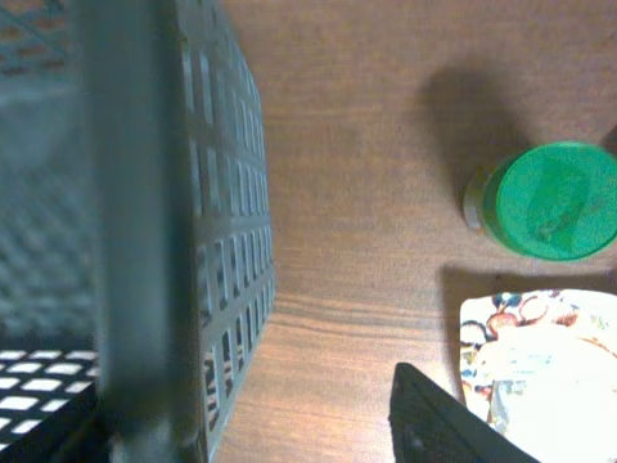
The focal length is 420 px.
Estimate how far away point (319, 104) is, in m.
0.33
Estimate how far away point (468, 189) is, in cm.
29.6
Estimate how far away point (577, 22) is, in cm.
28.9
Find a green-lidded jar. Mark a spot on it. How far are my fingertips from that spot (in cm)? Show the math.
Where the fingertips would meet: at (265, 383), depth ≈ 9.5 cm
Green-lidded jar: at (548, 205), depth ≈ 22.7 cm
Ahead = object depth − fingertip depth = 22.7 − 9.5 = 13.2 cm
Right of the fingertips ≈ 15.5 cm
Down from the fingertips ≈ -4.9 cm
Distance = √(ahead² + right² + down²) = √(13.2² + 15.5² + (-4.9)²) = 20.9 cm
